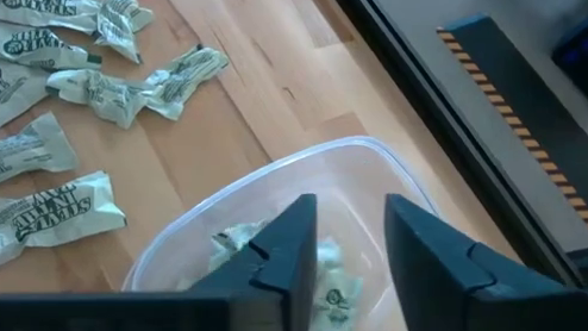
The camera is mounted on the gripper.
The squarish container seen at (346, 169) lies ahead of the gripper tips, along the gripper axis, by 13 centimeters.
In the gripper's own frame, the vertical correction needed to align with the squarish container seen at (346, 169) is 4 centimeters down.
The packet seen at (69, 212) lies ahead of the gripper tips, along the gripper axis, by 5 centimeters.
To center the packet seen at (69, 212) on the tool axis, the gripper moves 12 centimeters left and 3 centimeters down.
